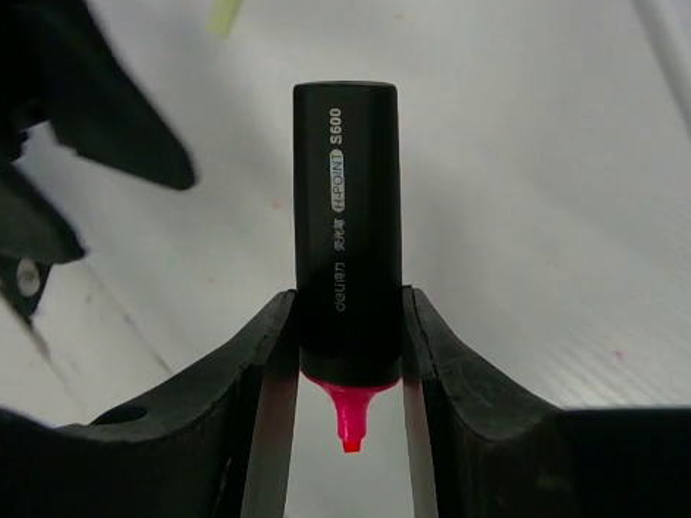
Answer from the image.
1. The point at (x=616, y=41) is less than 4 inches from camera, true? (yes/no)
No
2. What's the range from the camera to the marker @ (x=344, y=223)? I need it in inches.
5.2 inches
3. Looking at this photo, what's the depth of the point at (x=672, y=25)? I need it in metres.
0.192 metres
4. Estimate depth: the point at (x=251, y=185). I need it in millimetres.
325 millimetres
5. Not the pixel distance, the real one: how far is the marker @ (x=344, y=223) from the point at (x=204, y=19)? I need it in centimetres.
25.2 centimetres
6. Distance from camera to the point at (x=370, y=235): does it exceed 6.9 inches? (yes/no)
No
